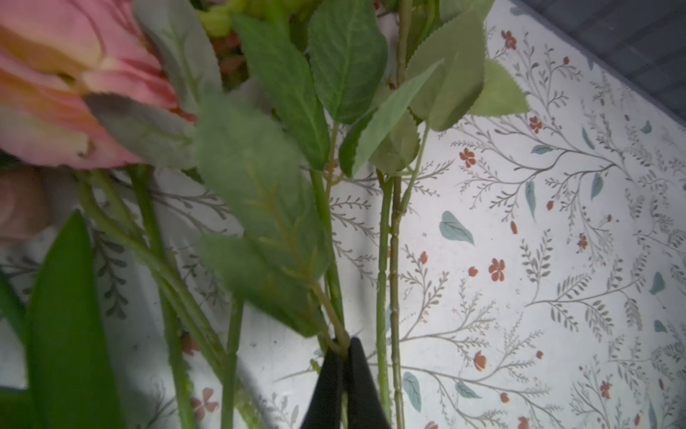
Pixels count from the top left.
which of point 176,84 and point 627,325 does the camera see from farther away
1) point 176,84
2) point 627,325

2

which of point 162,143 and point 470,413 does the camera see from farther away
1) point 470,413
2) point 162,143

1

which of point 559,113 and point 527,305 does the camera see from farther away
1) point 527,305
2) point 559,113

2

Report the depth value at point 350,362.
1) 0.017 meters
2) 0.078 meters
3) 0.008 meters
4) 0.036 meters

2

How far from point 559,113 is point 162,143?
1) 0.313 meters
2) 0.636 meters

1

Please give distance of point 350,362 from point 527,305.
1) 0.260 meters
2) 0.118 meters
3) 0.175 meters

3

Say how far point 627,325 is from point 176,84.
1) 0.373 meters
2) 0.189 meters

1

